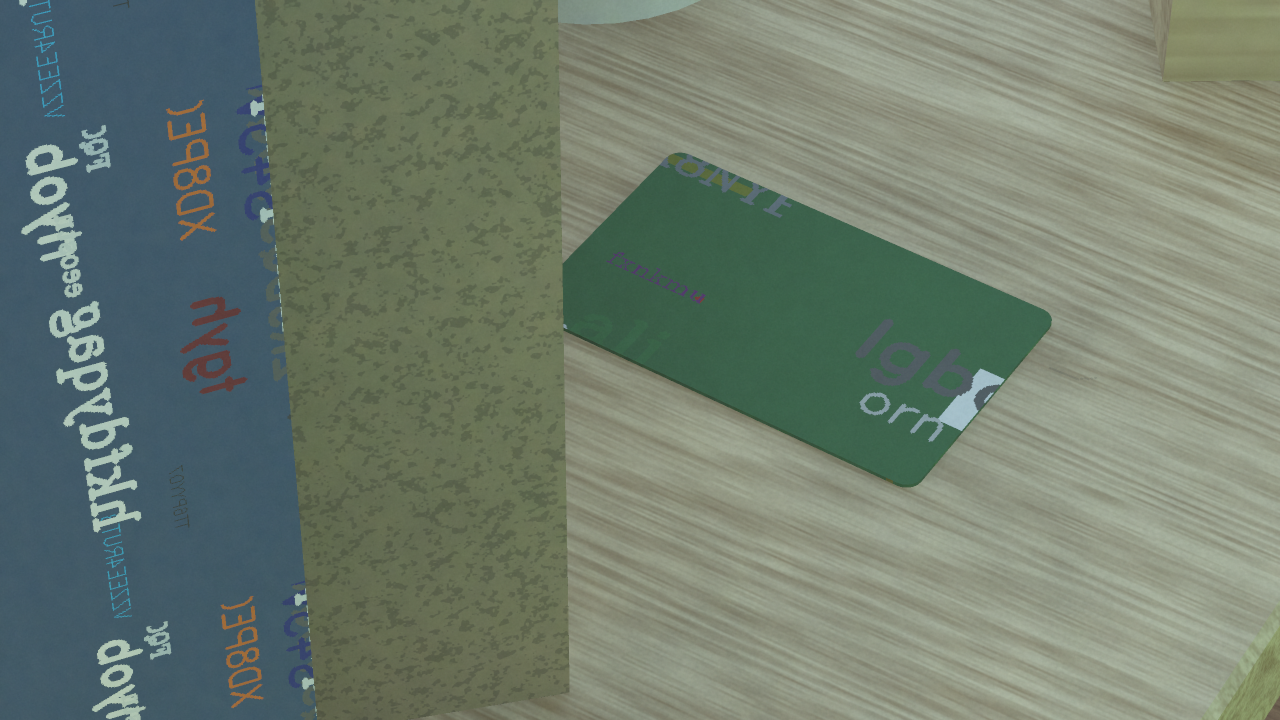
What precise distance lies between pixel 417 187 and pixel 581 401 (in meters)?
0.14

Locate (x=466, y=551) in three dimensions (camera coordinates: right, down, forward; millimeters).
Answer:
(-29, 31, 651)

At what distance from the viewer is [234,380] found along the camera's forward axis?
1.626 feet

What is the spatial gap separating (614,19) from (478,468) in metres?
0.19

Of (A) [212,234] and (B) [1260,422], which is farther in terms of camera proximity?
(B) [1260,422]

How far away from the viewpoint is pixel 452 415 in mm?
629

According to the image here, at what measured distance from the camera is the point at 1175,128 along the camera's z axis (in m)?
0.79

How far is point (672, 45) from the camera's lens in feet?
2.64

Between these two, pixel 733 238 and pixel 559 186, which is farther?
pixel 733 238

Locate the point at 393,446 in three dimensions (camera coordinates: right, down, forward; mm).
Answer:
(-39, 14, 631)

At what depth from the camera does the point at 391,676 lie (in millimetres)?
669

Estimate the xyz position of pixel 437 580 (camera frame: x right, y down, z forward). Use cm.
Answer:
(-3.3, 3.6, 65.5)

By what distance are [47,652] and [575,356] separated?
0.24m

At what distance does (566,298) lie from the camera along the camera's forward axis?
0.75m

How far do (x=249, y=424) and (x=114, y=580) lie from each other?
1.14 inches

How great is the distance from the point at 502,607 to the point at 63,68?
228 millimetres

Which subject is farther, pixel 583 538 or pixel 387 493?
pixel 583 538

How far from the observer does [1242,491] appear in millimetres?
716

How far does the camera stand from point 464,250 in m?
0.60

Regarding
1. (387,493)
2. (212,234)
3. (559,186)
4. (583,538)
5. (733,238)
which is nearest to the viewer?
(212,234)

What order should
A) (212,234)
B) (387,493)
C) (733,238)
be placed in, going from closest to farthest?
(212,234) → (387,493) → (733,238)

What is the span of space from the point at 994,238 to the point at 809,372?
0.172 feet

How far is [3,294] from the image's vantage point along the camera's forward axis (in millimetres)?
471
